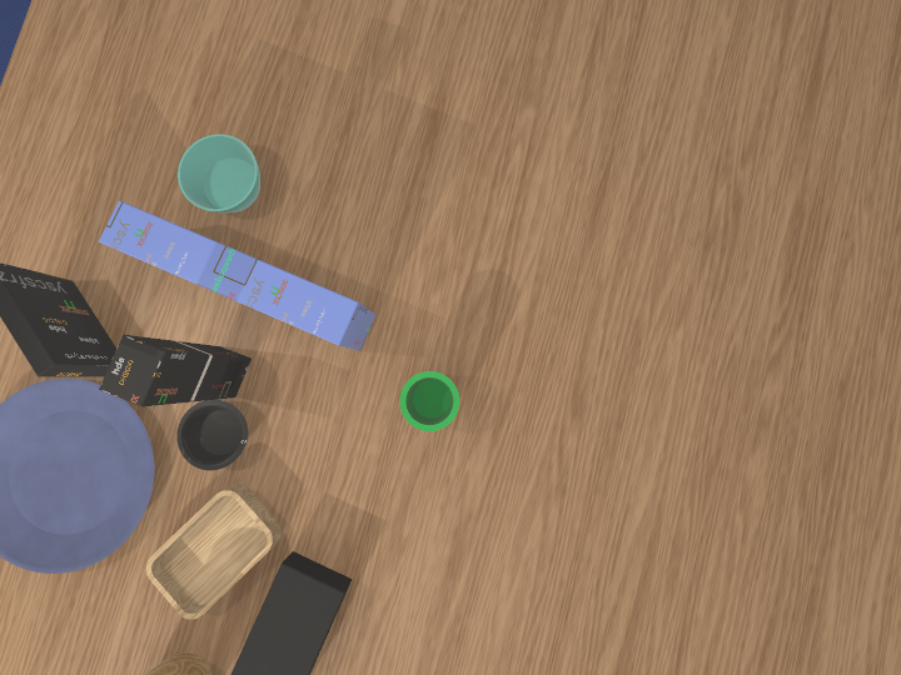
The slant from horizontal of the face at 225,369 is 90°.
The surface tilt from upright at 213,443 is 90°.
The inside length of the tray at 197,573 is 9.1 centimetres.
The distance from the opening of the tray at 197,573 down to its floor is 1.4 centimetres.
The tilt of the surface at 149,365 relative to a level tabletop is 1°.
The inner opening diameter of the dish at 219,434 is 5.3 centimetres.
